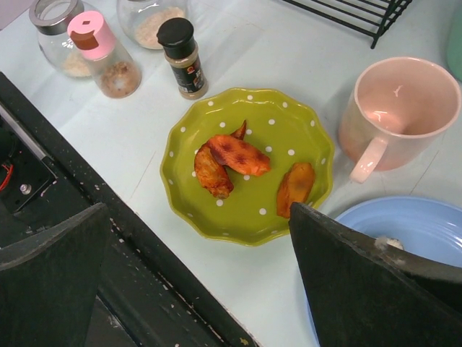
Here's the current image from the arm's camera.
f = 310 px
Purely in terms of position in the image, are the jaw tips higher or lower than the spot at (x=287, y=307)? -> higher
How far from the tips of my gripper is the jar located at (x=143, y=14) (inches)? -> 15.5 in
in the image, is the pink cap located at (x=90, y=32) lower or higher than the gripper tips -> higher
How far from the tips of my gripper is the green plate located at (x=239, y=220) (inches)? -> 7.9 in
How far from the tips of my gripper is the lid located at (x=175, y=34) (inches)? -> 10.0 in
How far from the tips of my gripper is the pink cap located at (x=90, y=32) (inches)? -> 12.0 in
